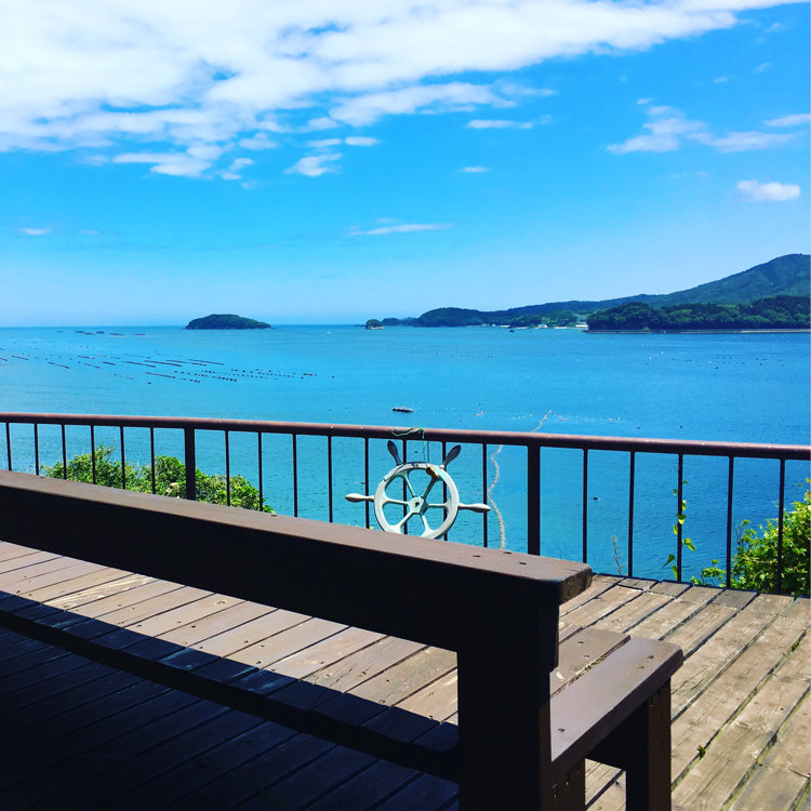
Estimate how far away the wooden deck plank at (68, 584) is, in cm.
262.3
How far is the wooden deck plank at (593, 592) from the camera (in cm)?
437.1
